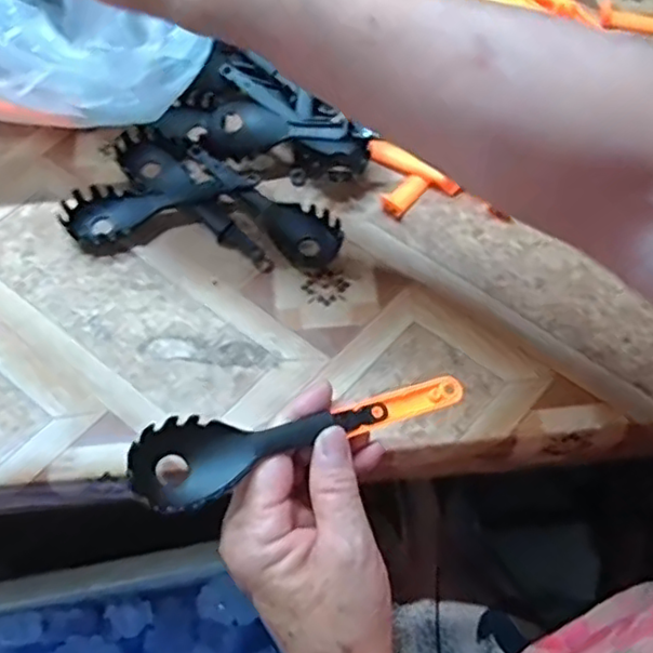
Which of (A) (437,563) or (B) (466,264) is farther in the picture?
(A) (437,563)

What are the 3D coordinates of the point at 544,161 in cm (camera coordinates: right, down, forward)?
(8.8, -6.7, 28.1)

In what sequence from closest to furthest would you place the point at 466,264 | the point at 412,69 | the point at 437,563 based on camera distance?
the point at 412,69 → the point at 466,264 → the point at 437,563

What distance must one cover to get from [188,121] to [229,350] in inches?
6.99

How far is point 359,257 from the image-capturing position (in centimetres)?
43.5

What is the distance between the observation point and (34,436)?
37.4 centimetres

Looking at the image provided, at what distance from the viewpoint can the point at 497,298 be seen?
42.7 cm

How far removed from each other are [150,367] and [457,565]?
0.275m

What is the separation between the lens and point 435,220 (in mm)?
452

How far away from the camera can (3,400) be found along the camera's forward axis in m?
0.382

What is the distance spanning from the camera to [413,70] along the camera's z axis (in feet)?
0.933

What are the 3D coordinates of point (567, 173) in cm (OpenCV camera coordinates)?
(9.7, -6.2, 28.2)

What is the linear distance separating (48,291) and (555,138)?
11.98 inches

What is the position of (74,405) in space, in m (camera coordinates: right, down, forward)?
(-0.147, 0.046, 0.383)

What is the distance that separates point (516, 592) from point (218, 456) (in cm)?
36.1

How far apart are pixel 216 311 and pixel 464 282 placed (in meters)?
0.157

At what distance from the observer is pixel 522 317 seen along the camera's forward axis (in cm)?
42.2

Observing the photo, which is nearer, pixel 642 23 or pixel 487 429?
pixel 487 429

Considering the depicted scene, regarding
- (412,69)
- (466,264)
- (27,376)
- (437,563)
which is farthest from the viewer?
(437,563)

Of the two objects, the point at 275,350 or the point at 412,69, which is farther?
the point at 275,350

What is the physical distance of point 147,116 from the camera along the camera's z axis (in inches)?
17.41

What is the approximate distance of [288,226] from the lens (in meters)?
0.429

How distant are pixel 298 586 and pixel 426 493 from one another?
0.252m
